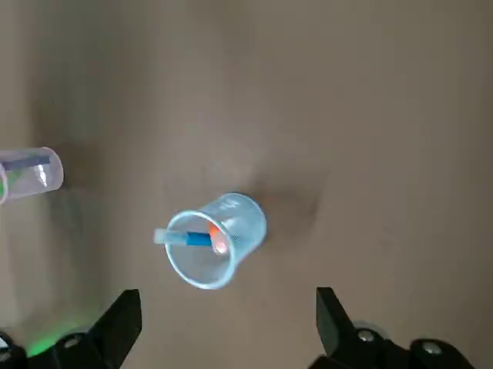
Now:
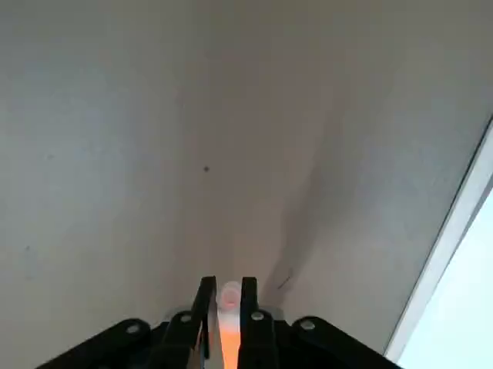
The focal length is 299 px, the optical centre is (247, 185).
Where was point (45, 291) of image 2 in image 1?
[397, 255]
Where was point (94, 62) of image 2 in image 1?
out of view
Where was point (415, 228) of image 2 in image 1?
out of view
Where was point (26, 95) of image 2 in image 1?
[441, 112]
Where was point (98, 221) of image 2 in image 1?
[468, 200]
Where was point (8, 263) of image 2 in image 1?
[375, 230]
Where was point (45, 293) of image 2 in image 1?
[396, 256]
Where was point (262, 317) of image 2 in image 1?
on the gripper
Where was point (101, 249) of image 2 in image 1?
[462, 223]
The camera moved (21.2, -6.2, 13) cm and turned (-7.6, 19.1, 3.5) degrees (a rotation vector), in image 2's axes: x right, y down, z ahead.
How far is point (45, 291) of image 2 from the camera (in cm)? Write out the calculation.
Same point in image 1: (397, 255)
Lens distortion: small
Without the rotation = (397, 255) rotated by (7.6, -19.1, -3.5) degrees = (287, 204)
Disparity in x = 287 − 45 = 242 px
Pixels from centre = 287 − 247 = 40 px
Depth = (focal length × move right − pixels from centre × move ahead) / disparity = (299 × 21.2 − 40 × 13) / 242 = (6338.8 − 520) / 242 = 5818.8 / 242 = 24.0 cm
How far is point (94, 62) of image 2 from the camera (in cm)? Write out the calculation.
Same point in image 1: out of view, so can't triangulate
Estimated depth ≈ 16.9 cm
